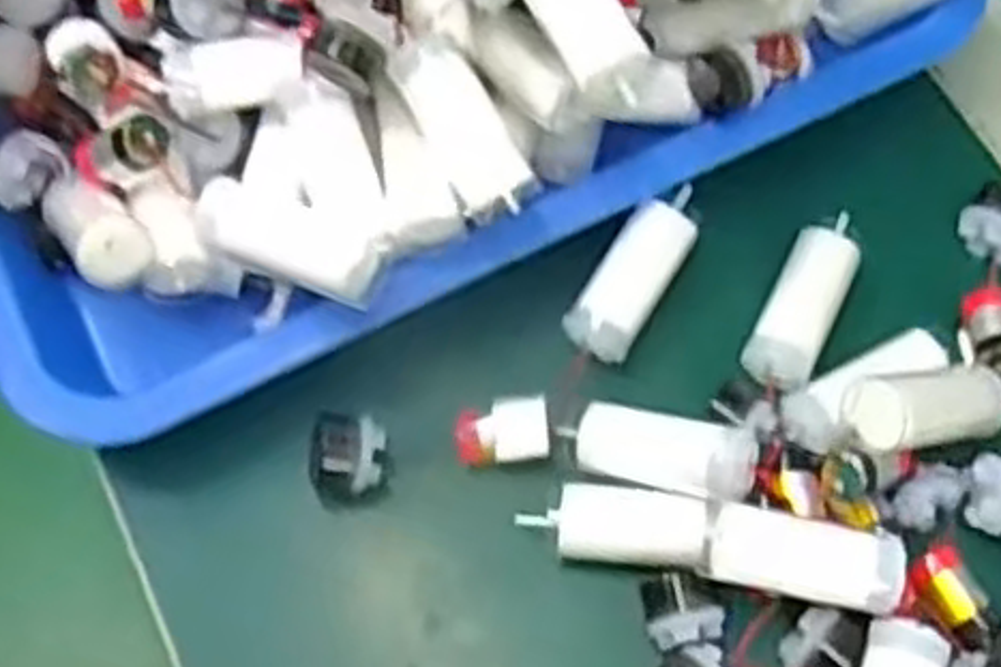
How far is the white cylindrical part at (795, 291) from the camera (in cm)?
41.1
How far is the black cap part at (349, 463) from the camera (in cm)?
39.0
